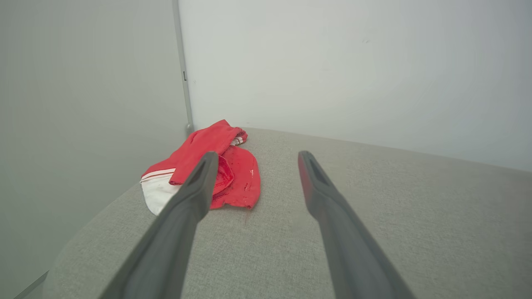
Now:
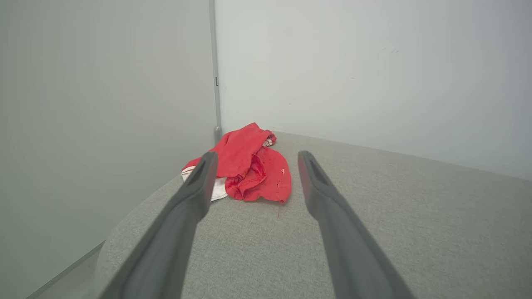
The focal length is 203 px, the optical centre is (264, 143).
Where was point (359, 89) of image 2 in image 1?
[332, 80]
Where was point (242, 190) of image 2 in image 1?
hidden
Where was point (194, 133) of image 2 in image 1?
[162, 132]
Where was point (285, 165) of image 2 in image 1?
[255, 164]
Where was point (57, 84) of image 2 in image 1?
out of view
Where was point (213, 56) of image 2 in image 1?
[178, 48]
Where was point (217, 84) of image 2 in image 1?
[185, 79]
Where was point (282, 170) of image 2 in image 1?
[251, 171]
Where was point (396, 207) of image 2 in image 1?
[368, 204]
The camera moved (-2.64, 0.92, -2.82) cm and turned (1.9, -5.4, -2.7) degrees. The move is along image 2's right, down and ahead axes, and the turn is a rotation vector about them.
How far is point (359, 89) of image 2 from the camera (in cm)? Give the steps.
Same point in image 1: (332, 80)
Lens distortion: small
With the camera's turn undone = (332, 80) rotated by (-1.9, 5.4, 2.7) degrees = (356, 89)
Disparity in x = 356 - 359 = -3 px, too small to triangulate
Depth ≈ 69.0 cm
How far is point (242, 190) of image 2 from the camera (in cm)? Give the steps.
Same point in image 1: hidden, so can't triangulate
Depth ≈ 32.5 cm
